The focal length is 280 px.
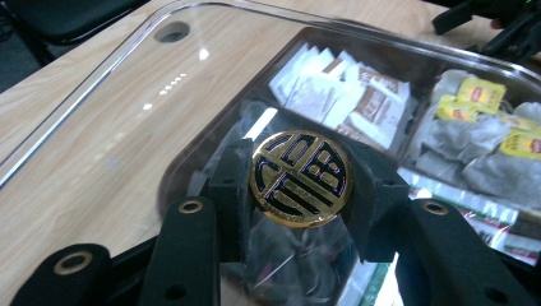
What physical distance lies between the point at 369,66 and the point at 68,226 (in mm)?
315

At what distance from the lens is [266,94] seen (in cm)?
23.4

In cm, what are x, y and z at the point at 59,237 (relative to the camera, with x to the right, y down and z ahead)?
(-16.9, 6.8, 22.0)

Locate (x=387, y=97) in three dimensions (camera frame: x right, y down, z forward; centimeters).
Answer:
(10.8, -5.2, 25.6)

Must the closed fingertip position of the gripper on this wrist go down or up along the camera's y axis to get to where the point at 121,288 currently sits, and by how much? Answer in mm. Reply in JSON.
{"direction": "down", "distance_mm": 22}

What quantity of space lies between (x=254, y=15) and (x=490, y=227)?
36.1 cm

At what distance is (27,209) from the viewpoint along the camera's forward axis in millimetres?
233

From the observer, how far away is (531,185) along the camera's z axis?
0.17 meters

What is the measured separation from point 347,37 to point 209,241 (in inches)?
10.86

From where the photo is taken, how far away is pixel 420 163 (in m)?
0.22

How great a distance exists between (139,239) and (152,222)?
0.050ft

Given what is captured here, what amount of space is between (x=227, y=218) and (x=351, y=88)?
0.711 ft

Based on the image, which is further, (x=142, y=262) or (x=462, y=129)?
(x=462, y=129)

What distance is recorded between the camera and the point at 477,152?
0.654 feet

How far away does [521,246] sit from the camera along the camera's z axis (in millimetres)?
173

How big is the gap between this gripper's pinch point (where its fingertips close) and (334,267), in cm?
8.1

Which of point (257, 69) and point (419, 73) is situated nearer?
point (419, 73)

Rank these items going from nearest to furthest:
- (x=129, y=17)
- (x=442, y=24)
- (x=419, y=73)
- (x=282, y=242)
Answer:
(x=282, y=242) < (x=419, y=73) < (x=442, y=24) < (x=129, y=17)

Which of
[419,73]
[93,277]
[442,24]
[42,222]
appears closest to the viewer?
[93,277]

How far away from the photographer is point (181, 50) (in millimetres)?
348

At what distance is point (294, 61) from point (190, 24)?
0.642 feet

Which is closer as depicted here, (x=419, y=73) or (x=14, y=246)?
(x=14, y=246)

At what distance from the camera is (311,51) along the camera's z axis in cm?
28.1

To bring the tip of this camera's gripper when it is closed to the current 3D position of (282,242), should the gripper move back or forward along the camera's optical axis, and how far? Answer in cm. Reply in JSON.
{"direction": "forward", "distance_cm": 5.3}

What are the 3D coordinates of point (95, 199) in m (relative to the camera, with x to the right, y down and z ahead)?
(-0.152, 0.040, 0.238)

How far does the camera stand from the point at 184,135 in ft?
0.90

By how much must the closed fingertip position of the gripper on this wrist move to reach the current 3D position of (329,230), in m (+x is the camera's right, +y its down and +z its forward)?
(0.027, 0.040, 0.058)
